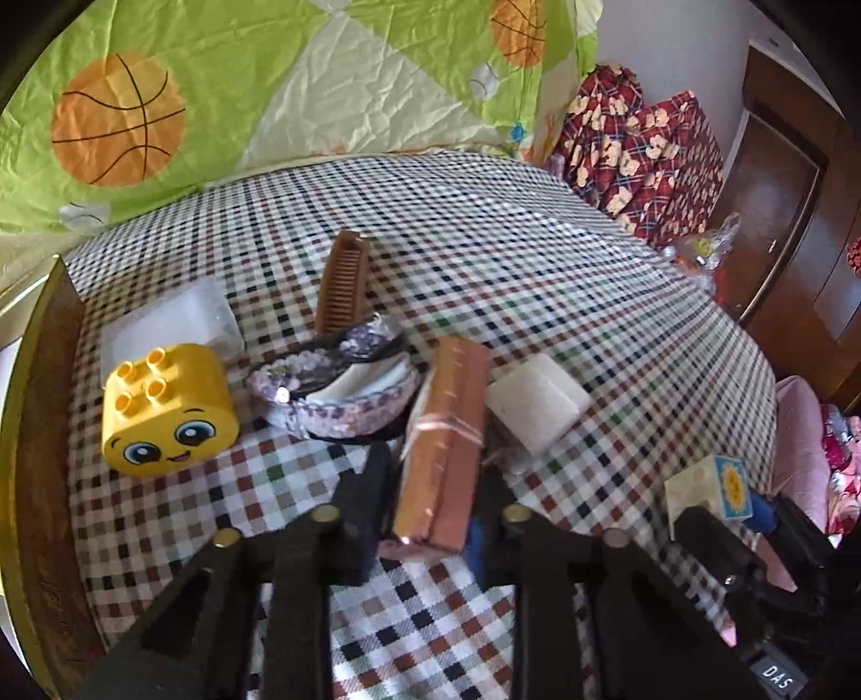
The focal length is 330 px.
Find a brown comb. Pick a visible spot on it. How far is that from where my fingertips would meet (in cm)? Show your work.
Where the fingertips would meet: at (420, 453), depth ≈ 13.1 cm
Brown comb: at (342, 288), depth ≈ 17.3 cm
Forward = object depth − fingertip depth = 17.3 − 13.1 = 4.2 cm
Right of the fingertips ≈ -4.3 cm
Down from the fingertips ≈ -7.8 cm
Straight-line distance = √(forward² + right² + down²) = √(4.2² + (-4.3)² + (-7.8)²) = 9.8 cm
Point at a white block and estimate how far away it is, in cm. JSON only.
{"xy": [538, 401], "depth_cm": 13.2}
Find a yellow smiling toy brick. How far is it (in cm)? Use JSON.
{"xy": [167, 412], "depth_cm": 8.6}
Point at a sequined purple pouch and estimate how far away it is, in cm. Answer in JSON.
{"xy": [334, 387], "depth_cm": 11.0}
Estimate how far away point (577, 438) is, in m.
0.147
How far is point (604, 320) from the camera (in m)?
0.217
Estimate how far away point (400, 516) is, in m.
0.078
